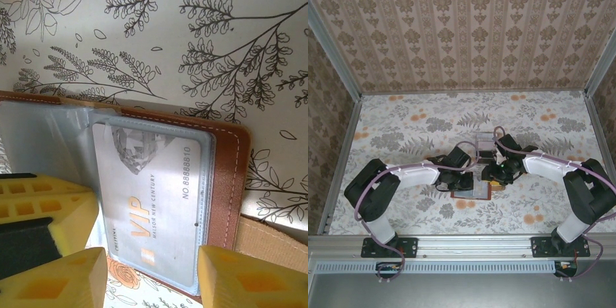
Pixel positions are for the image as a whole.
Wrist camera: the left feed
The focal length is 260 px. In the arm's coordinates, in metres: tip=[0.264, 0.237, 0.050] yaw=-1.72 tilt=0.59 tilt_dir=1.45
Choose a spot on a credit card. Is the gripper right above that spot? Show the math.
Credit card: pixel (154, 186)
Spot straight below the gripper: (189, 213)
Offset right in the image: about -0.017 m
Offset up in the image: about 0.008 m
Image right, in the arm's axes = (cos(yaw), sin(yaw)) = (cos(-1.72), sin(-1.72)) = (-0.149, -0.989)
Image up, in the arm's axes = (-sin(yaw), cos(yaw)) = (0.989, -0.149)
Move = offset right * image right + offset up * image up = -0.017 * (-0.149, -0.989) + 0.008 * (0.989, -0.149) = (0.010, 0.016) m
Goal = tip + move = (0.264, 0.237) + (0.010, 0.016) = (0.274, 0.253) m
Length of the move = sqrt(0.010^2 + 0.016^2) = 0.019 m
Lined up (within 0.02 m)? 0.019 < 0.02, so yes
